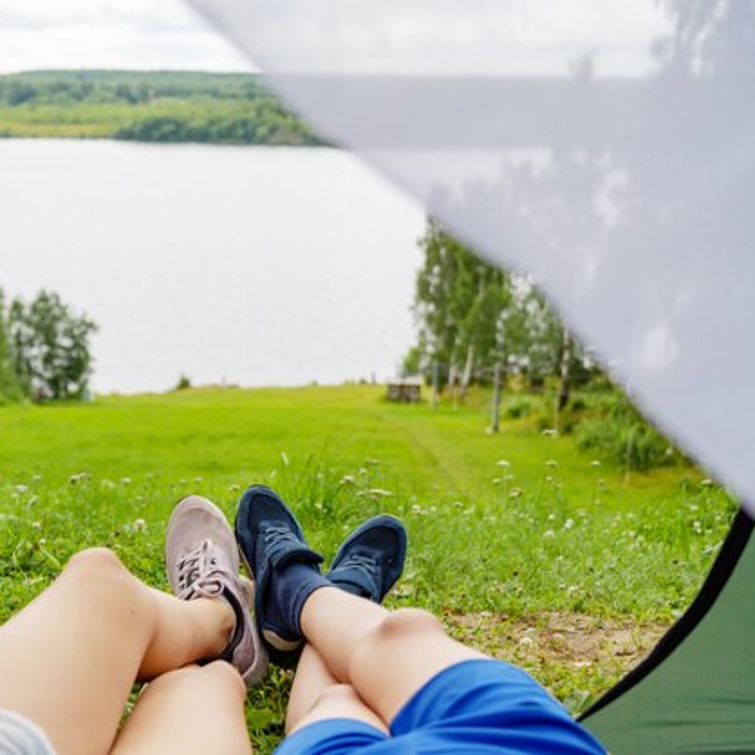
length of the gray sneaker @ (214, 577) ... 0.25 m
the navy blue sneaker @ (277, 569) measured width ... 0.09 m
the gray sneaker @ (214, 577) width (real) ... 0.09 m
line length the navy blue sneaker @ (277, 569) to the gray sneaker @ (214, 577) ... 0.08 m
